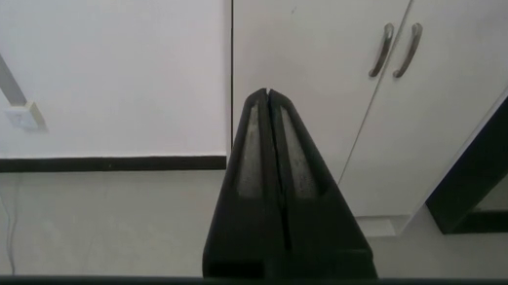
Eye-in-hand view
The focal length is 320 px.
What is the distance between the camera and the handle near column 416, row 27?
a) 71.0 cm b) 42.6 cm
b

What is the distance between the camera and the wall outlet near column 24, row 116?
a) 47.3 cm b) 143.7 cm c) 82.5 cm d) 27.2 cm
c

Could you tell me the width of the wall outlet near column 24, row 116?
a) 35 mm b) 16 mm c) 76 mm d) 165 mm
c

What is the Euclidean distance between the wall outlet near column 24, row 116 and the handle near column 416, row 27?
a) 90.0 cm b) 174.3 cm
a

